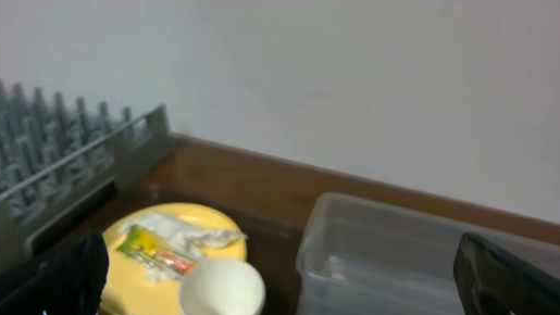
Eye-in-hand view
To face the plate at pixel column 140, row 298 head-on, the hand should translate 151 mm left and 255 mm down.
The distance between the camera and the plate at pixel column 140, row 298 comes out to 387 mm.
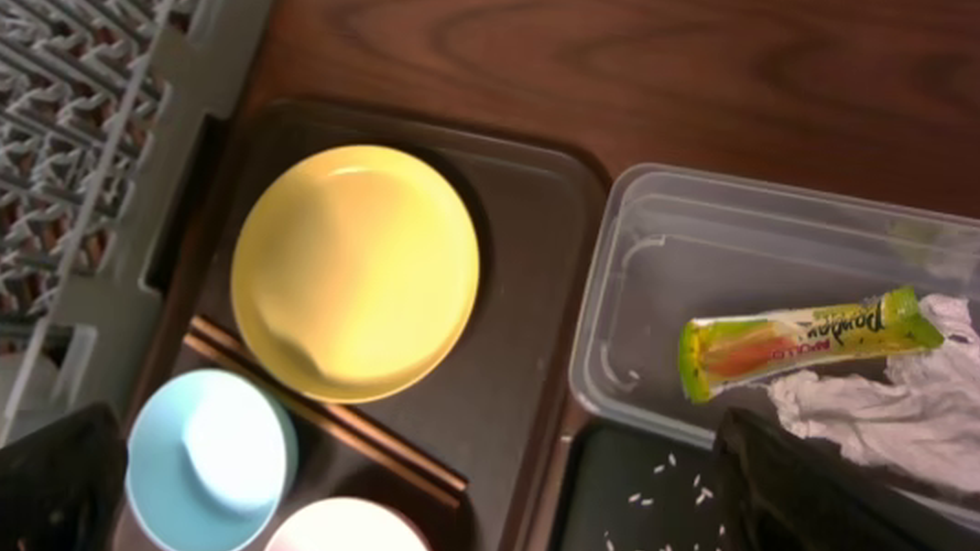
The distance between the camera and the wrapper comes out to 340 mm.
